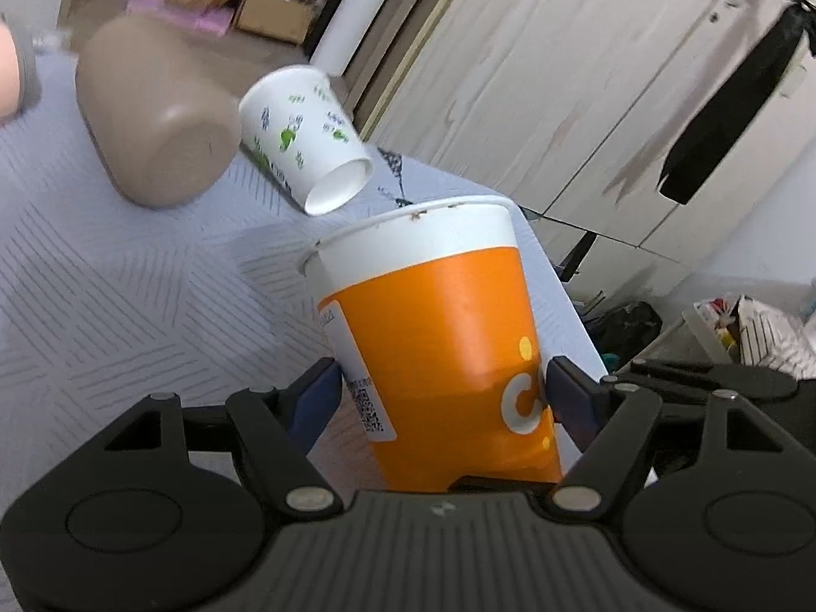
Q1. Is it false or true that the tan cylinder at pixel (x=165, y=128) lies on the side of the cup opposite the right?
A1. true

Q2. If you guide a person facing the camera toward the tan cylinder at pixel (x=165, y=128) by clock directions, with 12 straight ahead, is it closer to 9 o'clock or 3 o'clock?
A2. 3 o'clock

Q3. With y measured upward from the image's bottom edge, which of the tan cylinder at pixel (x=165, y=128) or the cup comes first when sorting by y ascending?
A3. the cup

